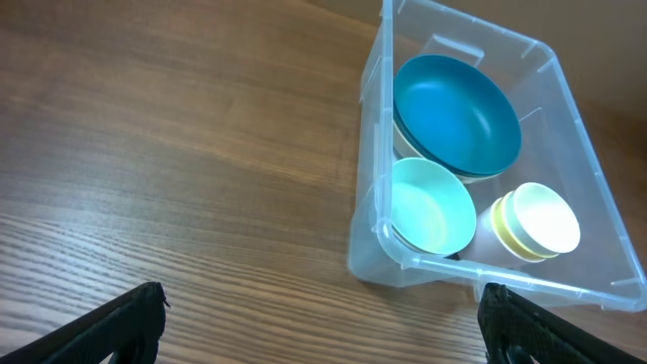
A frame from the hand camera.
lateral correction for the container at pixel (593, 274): 28.6 centimeters to the right
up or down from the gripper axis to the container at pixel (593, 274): down
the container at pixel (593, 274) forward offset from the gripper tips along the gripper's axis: 19.6 centimeters
